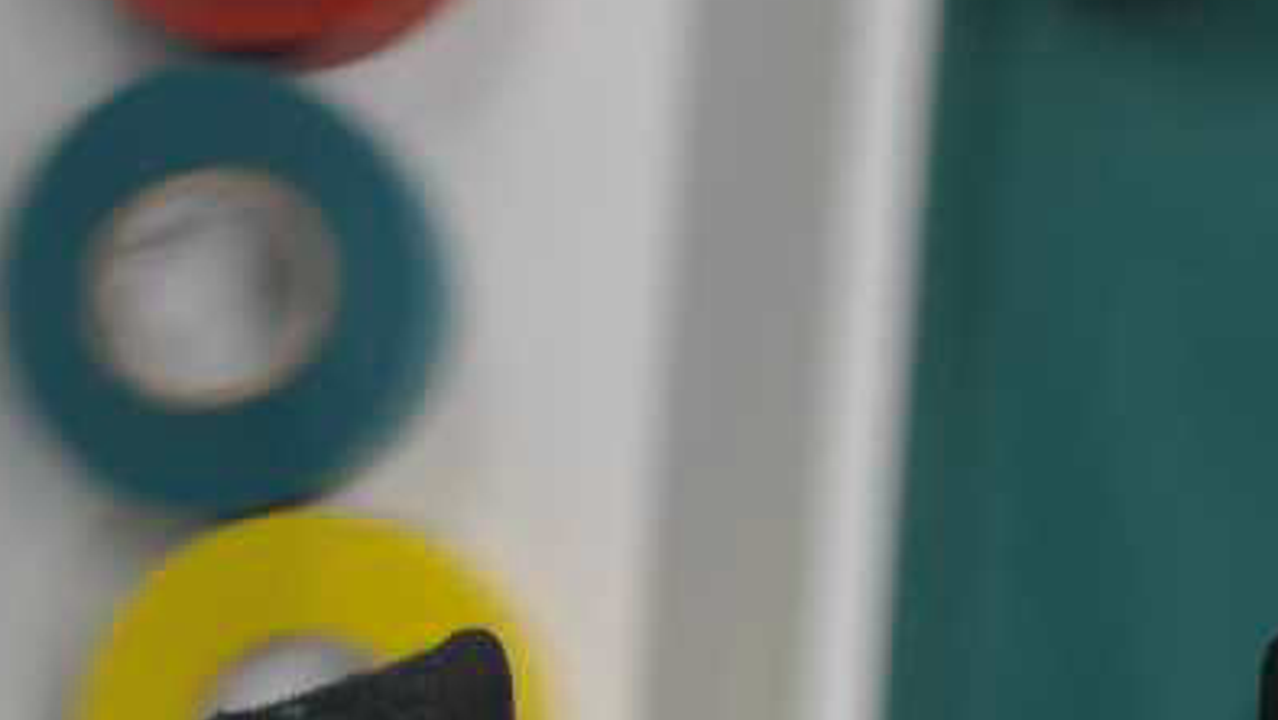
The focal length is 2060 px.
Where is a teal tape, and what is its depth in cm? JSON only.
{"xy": [277, 445], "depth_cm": 33.3}
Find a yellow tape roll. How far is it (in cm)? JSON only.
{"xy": [368, 588], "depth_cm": 33.3}
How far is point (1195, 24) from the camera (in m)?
0.348
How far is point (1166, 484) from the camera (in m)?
0.349
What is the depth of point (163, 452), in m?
0.333
